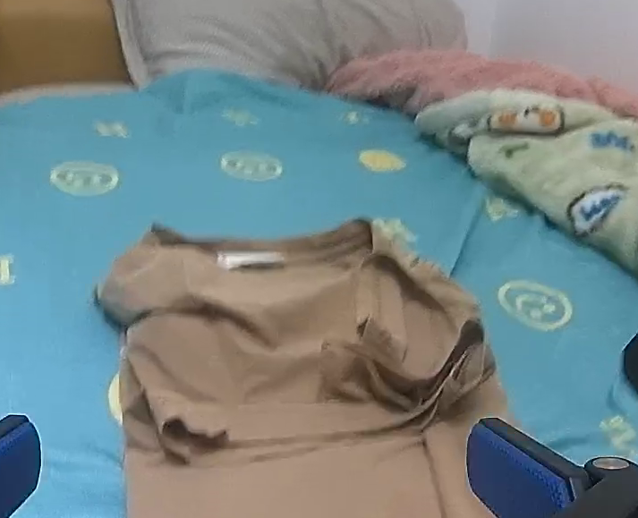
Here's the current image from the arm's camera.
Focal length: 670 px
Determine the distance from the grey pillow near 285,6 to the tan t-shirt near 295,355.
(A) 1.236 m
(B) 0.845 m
(B)
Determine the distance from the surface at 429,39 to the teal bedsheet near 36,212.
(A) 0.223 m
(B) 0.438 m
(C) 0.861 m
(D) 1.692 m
(C)
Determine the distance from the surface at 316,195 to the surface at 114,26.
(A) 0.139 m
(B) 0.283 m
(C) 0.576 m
(C)
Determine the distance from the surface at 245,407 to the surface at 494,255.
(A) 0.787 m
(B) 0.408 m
(B)
